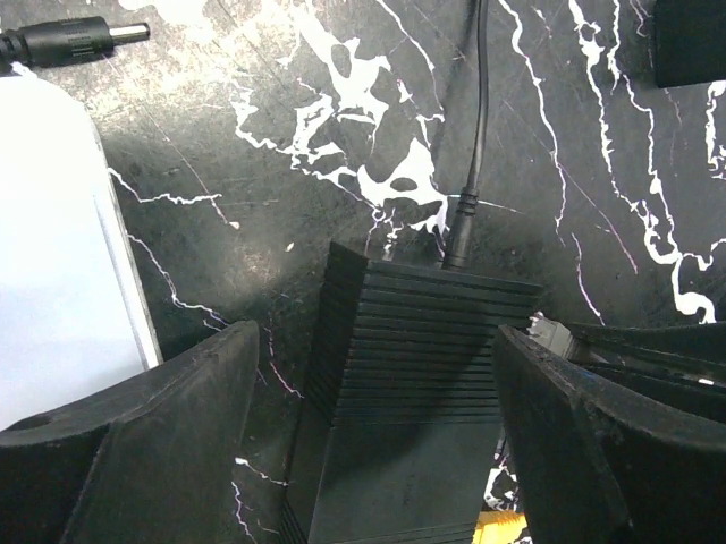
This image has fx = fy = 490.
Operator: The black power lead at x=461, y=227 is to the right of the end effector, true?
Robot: yep
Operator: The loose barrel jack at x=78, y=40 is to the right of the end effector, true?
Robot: nope
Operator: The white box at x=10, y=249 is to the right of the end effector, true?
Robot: nope
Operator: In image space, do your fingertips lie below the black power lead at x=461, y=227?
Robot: yep
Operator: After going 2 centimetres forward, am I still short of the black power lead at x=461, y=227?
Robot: yep
